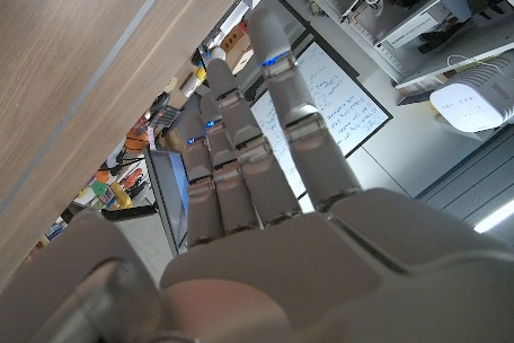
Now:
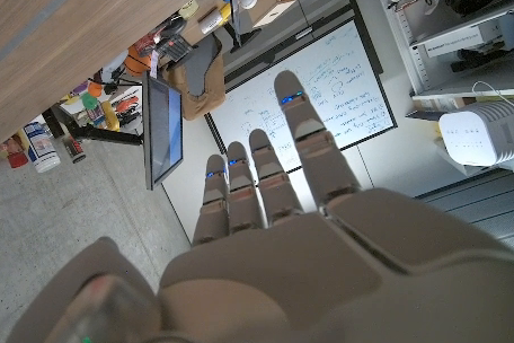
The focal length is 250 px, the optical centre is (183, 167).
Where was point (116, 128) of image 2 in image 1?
[128, 203]
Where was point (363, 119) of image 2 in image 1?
[358, 120]
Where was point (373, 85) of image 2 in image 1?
[355, 88]
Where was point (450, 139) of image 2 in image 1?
[448, 113]
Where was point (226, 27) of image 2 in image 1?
[205, 84]
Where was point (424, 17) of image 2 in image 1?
[376, 19]
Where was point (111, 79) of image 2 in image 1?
[115, 163]
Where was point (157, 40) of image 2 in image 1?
[148, 116]
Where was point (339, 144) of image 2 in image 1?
[344, 150]
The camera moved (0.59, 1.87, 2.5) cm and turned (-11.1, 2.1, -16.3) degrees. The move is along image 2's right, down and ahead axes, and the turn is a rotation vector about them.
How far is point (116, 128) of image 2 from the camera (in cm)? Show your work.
Match in image 1: (128, 203)
Lens distortion: small
Without the rotation = (128, 203) rotated by (11.1, -2.1, 16.3) degrees = (117, 137)
Parallax in y = 137 − 128 = 9 px, too small to triangulate
Depth by eye ≈ 152.7 cm
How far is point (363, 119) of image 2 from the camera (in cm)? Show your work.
Match in image 1: (358, 120)
Lens distortion: small
Without the rotation = (358, 120) rotated by (11.1, -2.1, 16.3) degrees = (364, 122)
Parallax in y = 122 − 119 = 3 px, too small to triangulate
Depth by eye ≈ 184.7 cm
